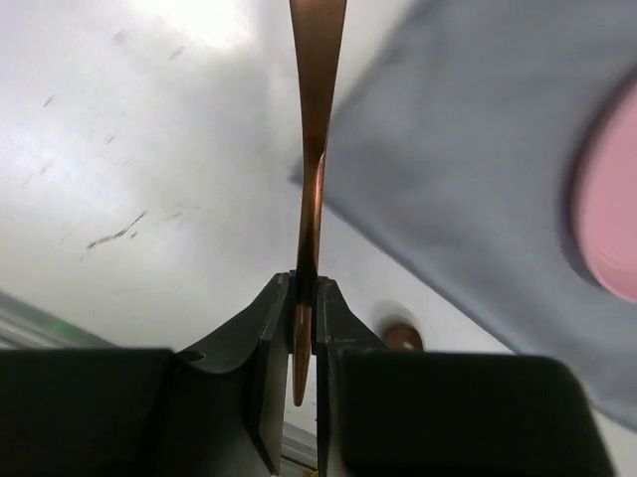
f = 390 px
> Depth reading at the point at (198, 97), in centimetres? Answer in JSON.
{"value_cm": 20.9}
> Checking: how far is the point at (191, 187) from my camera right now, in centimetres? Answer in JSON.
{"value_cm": 22.6}
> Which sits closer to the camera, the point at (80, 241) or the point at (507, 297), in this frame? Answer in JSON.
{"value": "point at (80, 241)"}
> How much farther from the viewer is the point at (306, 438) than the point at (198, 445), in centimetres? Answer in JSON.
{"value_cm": 26.9}
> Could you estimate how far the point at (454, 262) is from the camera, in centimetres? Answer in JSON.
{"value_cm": 27.6}
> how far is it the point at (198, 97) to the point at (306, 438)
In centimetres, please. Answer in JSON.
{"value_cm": 27.1}
